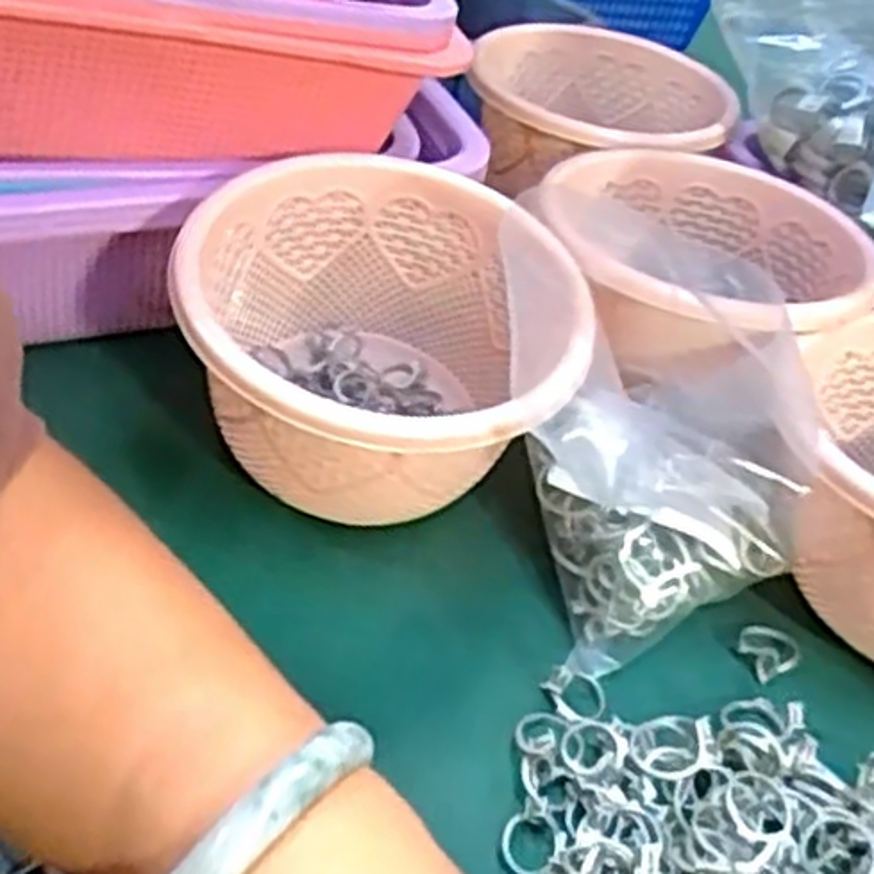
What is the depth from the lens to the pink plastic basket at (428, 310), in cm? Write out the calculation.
Opposite edges: (176, 324), (597, 326)
Real span parallel to the image plane ≈ 15.9 cm
Span in the image = √((597 − 176)² + (326 − 324)²) = 421 px
Focal length ≈ 1100 px
Distance = focal length × real span ÷ span in the image = 1100 × 15.9 ÷ 421 = 41.5 cm
